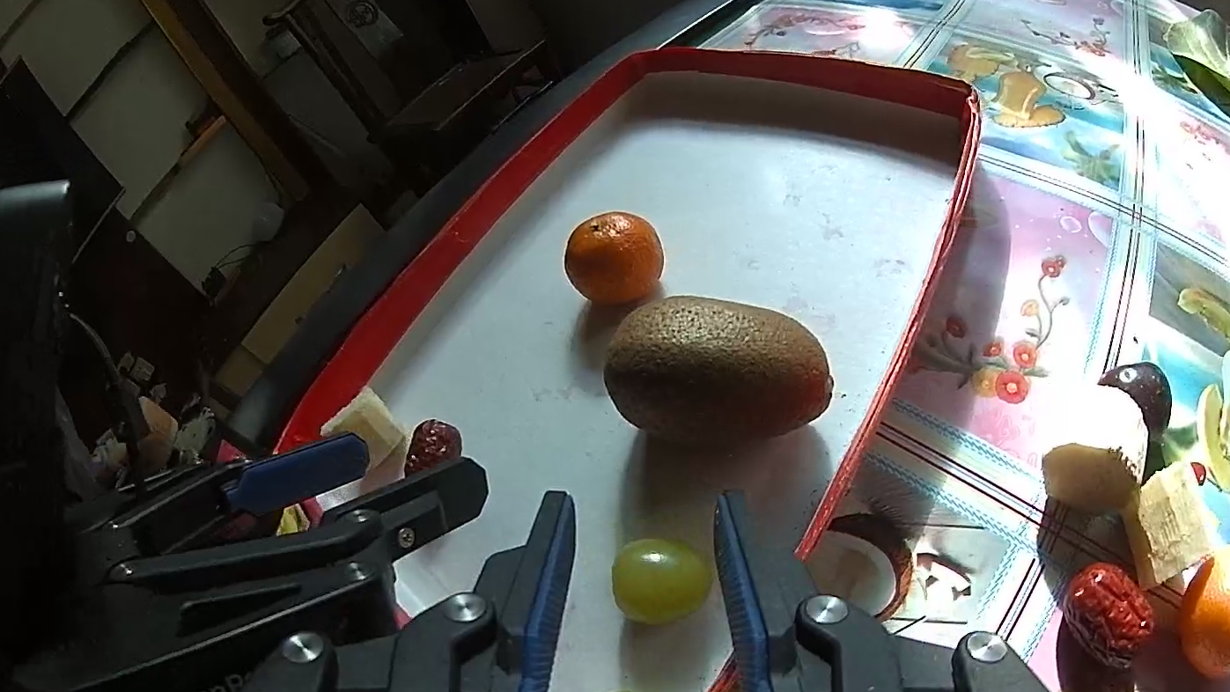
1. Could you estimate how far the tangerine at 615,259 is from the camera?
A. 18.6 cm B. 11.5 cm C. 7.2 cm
A. 18.6 cm
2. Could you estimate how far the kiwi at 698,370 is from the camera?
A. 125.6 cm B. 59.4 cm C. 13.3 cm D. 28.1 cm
C. 13.3 cm
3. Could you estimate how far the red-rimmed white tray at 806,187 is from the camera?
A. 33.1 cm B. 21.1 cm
B. 21.1 cm
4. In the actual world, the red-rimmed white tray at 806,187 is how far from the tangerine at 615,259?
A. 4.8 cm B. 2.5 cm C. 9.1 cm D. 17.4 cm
C. 9.1 cm
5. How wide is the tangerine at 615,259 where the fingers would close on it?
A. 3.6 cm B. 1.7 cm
A. 3.6 cm
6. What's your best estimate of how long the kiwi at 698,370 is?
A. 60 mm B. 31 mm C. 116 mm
A. 60 mm
